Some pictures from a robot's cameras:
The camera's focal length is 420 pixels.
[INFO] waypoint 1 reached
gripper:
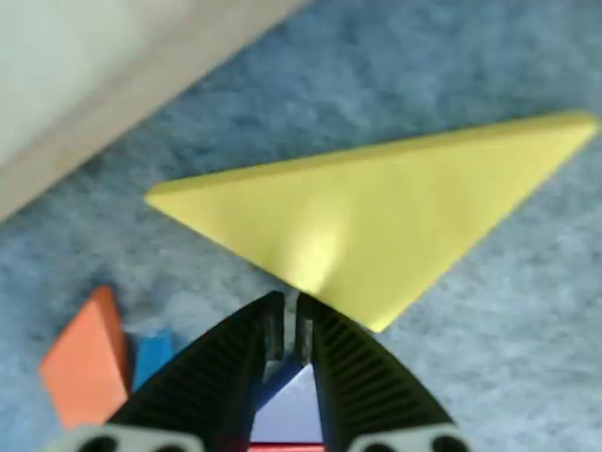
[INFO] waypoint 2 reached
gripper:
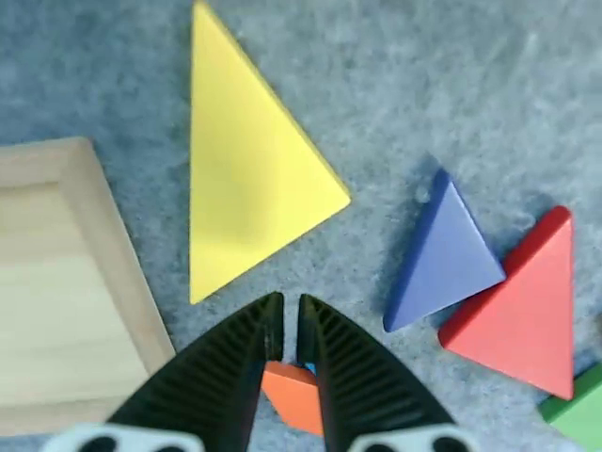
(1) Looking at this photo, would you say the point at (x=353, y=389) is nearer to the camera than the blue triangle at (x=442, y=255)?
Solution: yep
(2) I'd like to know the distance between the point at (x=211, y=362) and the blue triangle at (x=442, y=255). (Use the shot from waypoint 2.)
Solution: 8.4 cm
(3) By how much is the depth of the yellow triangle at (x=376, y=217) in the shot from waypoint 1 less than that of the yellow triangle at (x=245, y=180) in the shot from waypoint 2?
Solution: 3.0 cm
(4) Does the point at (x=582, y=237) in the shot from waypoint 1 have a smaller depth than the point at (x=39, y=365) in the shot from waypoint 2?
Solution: yep
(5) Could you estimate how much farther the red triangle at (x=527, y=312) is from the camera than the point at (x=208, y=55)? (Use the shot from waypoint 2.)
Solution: 4.4 cm
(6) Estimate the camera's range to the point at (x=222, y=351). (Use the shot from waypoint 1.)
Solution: 9.7 cm
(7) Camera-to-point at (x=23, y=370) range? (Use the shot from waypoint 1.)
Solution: 14.9 cm
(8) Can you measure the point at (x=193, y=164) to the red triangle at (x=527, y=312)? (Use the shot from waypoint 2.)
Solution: 12.6 cm
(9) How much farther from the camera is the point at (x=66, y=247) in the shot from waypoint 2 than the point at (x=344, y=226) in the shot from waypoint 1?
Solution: 4.6 cm
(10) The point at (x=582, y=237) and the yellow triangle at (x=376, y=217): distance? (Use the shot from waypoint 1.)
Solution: 5.0 cm
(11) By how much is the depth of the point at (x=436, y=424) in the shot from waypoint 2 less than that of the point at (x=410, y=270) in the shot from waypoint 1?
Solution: 2.4 cm
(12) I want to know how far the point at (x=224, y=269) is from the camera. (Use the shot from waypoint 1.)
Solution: 11.7 cm
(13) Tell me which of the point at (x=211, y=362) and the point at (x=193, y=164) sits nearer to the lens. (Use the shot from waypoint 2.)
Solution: the point at (x=211, y=362)
